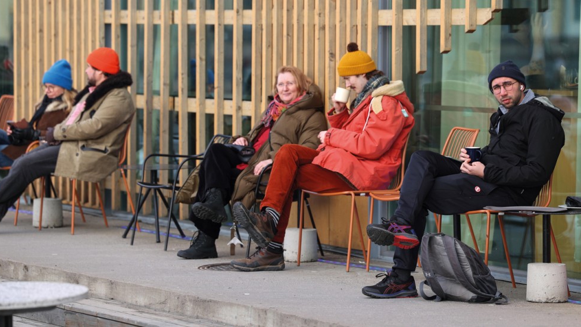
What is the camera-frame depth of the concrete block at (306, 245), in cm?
1453.1
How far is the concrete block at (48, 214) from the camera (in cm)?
1773.4
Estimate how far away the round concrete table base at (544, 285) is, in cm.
1133.6
